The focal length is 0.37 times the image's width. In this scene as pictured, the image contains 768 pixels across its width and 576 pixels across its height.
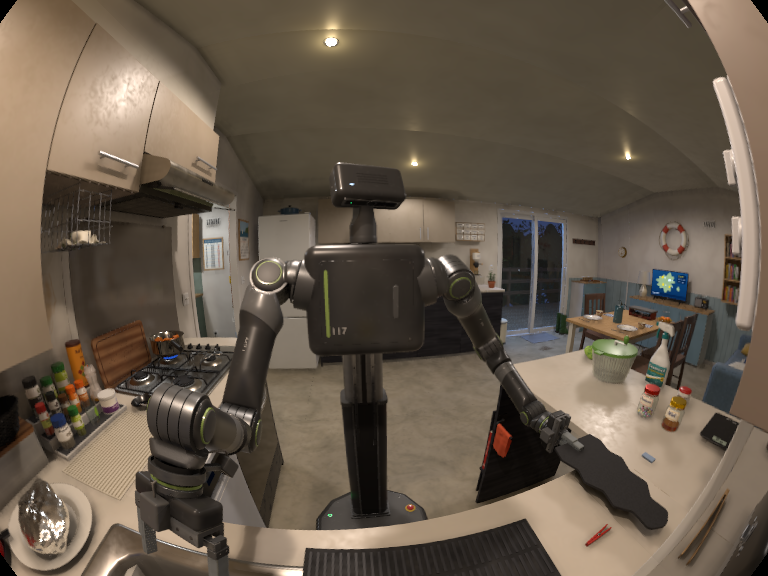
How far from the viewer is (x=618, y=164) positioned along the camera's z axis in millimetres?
2303

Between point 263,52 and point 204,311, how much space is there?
3595 mm

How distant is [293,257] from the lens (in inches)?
118.29

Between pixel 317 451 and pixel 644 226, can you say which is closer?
pixel 317 451

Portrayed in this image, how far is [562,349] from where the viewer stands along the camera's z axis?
354.8cm

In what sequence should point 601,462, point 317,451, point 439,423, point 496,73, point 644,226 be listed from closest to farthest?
1. point 601,462
2. point 496,73
3. point 317,451
4. point 439,423
5. point 644,226

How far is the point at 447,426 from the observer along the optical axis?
6.852 feet

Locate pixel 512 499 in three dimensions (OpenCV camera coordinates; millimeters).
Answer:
(280, 461, 446)

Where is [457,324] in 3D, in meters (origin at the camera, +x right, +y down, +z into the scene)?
(0.953, 0.473, 3.542)

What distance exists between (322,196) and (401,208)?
42.76 inches

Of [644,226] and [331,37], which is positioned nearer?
[331,37]

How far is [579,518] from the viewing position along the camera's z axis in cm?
33.7

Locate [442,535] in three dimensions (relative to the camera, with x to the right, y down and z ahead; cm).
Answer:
(11.2, 47.2, 38.1)

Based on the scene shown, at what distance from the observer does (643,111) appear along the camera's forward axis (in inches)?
43.15

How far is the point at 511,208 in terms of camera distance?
159.12 inches

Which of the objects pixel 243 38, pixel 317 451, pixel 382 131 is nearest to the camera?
pixel 243 38

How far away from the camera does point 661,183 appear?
2.431 m

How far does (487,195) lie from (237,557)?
428.1 centimetres

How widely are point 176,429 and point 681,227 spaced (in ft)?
17.393

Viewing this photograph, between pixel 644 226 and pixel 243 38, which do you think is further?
pixel 644 226

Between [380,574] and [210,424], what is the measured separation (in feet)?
1.247

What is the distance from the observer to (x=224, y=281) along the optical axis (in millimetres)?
3552

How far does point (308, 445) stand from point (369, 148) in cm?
271.9
